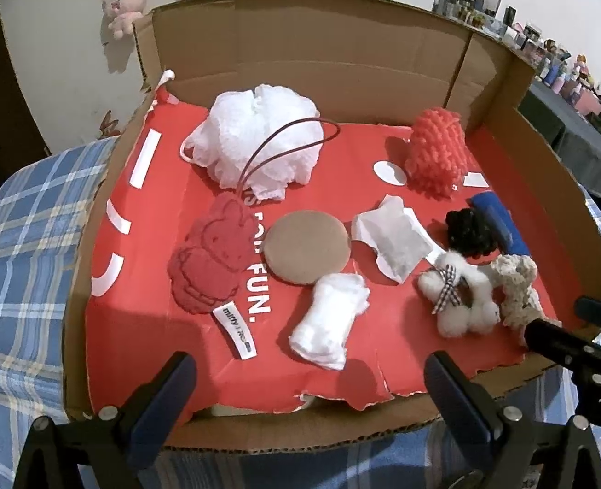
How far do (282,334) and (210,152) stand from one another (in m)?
0.126

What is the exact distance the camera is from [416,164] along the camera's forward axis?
216 millimetres

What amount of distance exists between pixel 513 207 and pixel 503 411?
0.822ft

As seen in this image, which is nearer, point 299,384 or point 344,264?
point 299,384

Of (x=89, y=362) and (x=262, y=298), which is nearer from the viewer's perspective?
(x=89, y=362)

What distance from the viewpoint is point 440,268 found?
0.575 ft

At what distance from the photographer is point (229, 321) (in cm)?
14.7

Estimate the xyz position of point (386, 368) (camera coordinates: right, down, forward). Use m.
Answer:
(0.047, 0.068, 0.140)

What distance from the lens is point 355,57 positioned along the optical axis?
211 millimetres

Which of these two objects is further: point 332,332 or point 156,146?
point 156,146

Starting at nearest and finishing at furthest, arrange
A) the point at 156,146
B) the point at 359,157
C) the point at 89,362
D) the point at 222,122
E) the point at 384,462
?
the point at 89,362 < the point at 384,462 < the point at 222,122 < the point at 156,146 < the point at 359,157

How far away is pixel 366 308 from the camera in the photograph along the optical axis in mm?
163

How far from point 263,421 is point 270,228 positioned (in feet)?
0.380

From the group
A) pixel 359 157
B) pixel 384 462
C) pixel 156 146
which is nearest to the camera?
pixel 384 462

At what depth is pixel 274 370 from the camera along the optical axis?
140 millimetres

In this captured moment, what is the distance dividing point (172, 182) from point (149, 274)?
0.070 meters

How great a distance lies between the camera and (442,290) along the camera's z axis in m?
0.159

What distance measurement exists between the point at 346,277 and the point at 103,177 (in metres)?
0.147

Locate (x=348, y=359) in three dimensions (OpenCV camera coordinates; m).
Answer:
(0.026, 0.062, 0.143)

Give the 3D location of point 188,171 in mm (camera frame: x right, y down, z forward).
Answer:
(-82, -54, 191)

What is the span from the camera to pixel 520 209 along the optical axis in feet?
0.726

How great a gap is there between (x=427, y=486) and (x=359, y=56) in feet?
1.068

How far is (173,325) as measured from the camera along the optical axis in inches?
5.46
